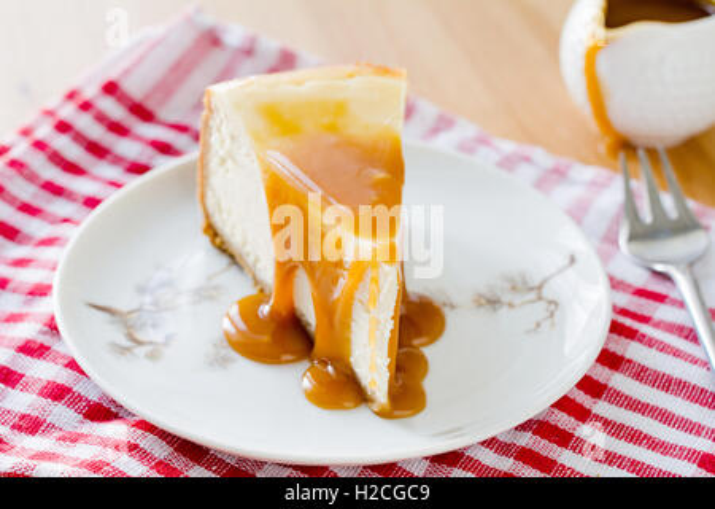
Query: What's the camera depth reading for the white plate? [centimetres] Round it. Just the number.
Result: 40
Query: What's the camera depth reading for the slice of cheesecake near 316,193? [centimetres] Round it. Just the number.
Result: 39
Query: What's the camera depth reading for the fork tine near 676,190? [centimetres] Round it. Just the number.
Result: 48
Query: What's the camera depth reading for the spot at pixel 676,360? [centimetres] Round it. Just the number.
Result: 42
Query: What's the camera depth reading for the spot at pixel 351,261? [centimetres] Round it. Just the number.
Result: 39
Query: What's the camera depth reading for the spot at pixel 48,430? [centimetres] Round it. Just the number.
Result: 39
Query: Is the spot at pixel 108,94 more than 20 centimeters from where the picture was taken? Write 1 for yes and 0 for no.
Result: 1
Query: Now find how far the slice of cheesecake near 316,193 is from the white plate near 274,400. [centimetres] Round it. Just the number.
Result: 6
